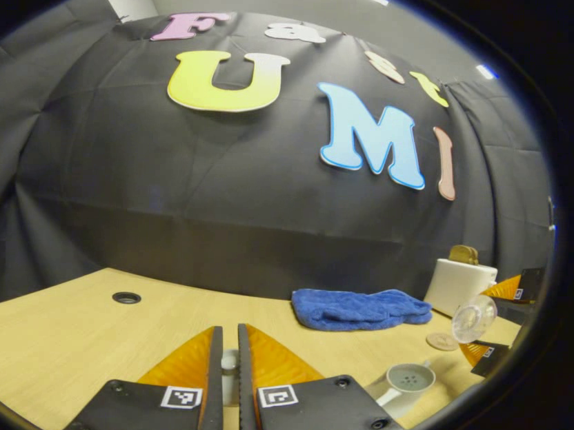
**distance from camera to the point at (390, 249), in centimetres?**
around 58.5 cm

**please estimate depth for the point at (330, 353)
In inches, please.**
around 11.0 in

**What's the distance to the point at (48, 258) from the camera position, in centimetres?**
around 33.8 cm

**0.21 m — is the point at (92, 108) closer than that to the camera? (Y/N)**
N

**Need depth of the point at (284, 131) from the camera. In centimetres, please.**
around 51.8 cm

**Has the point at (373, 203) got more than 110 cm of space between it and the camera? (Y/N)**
N

